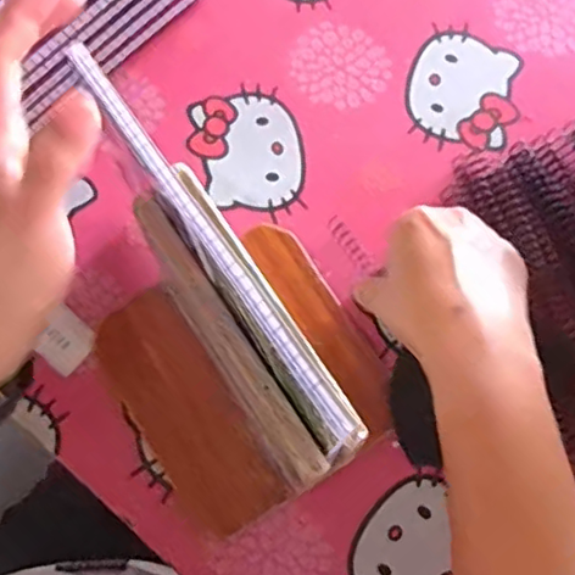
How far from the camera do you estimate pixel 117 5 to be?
44.2 centimetres

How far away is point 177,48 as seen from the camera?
485mm

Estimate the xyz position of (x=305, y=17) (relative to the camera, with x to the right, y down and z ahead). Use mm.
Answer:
(12, -184, 494)

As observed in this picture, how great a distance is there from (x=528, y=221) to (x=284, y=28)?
209 millimetres

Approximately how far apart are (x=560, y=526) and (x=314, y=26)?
355mm

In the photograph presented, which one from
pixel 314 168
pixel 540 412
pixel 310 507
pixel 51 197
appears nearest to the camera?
pixel 51 197

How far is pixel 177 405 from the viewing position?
16.09 inches

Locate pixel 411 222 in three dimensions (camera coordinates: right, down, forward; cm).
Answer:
(6.2, -3.2, 35.5)

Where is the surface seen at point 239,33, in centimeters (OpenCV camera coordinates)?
(-3.2, -17.1, 48.8)

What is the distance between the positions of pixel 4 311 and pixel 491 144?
317 mm

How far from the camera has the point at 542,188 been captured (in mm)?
440

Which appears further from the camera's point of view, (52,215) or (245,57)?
(245,57)

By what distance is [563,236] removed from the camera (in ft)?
1.416

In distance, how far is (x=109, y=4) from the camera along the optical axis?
0.435m

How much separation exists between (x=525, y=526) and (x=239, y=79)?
1.074 feet

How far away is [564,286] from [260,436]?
20.1cm

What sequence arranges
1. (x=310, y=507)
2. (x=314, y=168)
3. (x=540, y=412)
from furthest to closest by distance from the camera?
(x=314, y=168)
(x=310, y=507)
(x=540, y=412)

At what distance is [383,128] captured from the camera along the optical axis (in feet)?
1.523

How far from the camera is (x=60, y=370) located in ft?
1.365

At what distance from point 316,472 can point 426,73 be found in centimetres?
29.9

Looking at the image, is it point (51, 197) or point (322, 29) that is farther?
point (322, 29)

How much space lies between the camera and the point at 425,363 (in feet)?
1.044

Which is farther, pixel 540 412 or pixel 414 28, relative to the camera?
pixel 414 28
